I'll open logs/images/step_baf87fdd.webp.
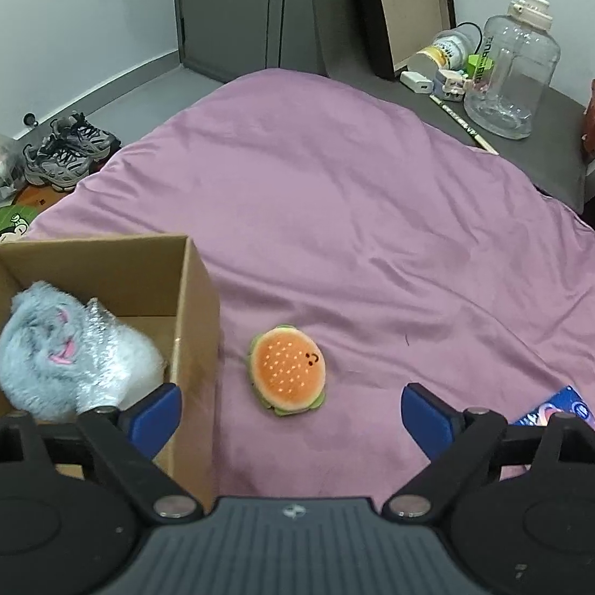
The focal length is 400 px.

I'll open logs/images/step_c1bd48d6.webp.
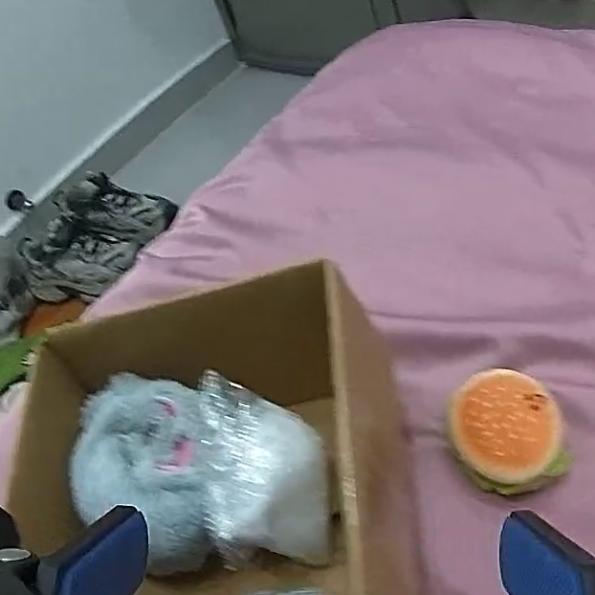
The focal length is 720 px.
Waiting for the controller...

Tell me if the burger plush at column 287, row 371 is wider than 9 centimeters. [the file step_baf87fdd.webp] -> No.
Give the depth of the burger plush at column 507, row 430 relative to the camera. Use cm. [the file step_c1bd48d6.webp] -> 29 centimeters.
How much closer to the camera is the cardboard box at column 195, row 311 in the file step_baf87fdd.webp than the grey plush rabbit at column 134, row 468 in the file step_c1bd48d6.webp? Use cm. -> 8 centimeters.
